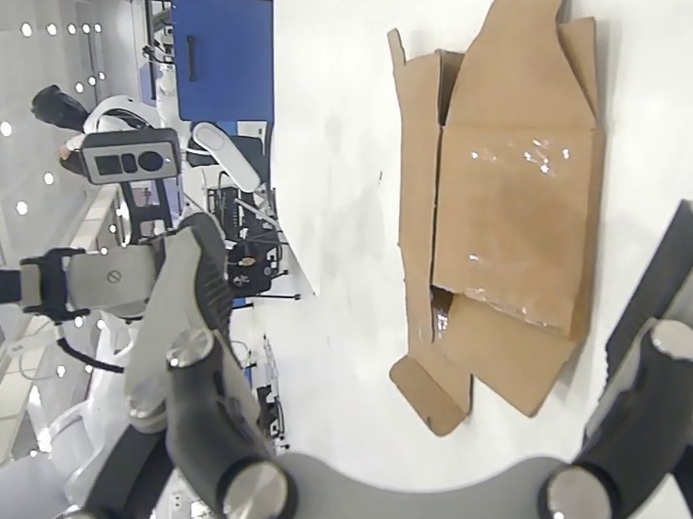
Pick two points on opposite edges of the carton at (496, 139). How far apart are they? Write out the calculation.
Actual size ≈ 17.3 cm
Opposite edges: (495, 0), (498, 393)
Size in pixels = √((498 - 495)² + (393 - 0)²) = 393 px
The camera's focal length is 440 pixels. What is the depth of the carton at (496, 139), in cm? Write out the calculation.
Depth = focal length × actual size / size in pixels = 440 × 17.3 / 393 = 19.4 cm
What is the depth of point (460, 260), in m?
0.200
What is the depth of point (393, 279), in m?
0.320
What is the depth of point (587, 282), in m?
0.158
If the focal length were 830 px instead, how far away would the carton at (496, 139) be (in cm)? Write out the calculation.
Depth = focal length × actual size / size in pixels = 830 × 17.3 / 393 = 36.5 cm
